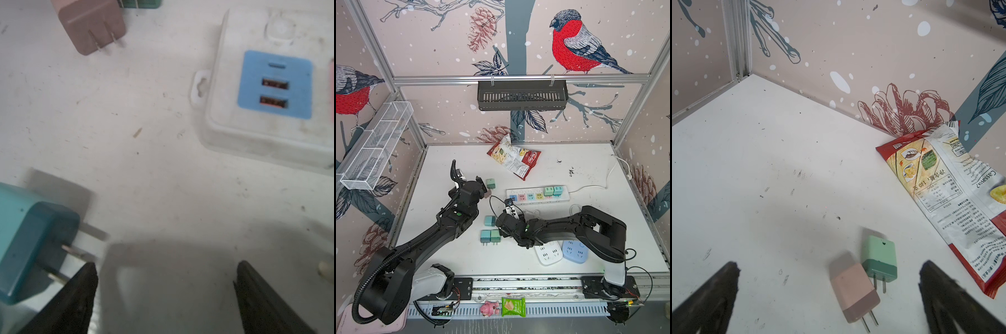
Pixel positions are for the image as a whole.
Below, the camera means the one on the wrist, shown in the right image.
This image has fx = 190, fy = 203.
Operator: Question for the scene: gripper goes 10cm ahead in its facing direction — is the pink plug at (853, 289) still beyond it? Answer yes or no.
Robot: no
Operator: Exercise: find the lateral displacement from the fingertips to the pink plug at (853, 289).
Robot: right: 3.2cm
